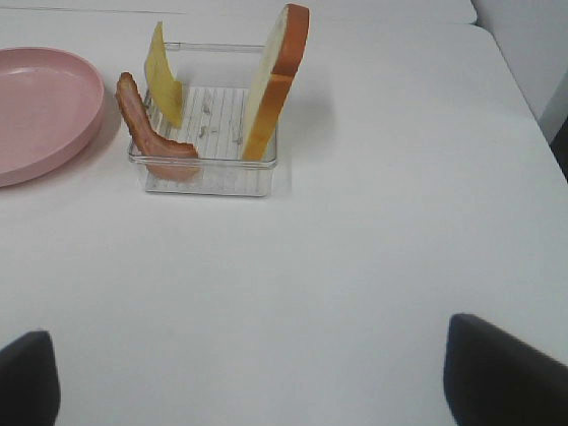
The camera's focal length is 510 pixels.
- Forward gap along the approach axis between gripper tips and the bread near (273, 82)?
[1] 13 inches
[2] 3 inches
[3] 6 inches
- [1] 13 inches
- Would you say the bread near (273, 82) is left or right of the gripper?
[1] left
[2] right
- [2] right
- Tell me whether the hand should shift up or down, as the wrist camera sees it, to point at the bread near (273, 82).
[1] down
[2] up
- [2] up
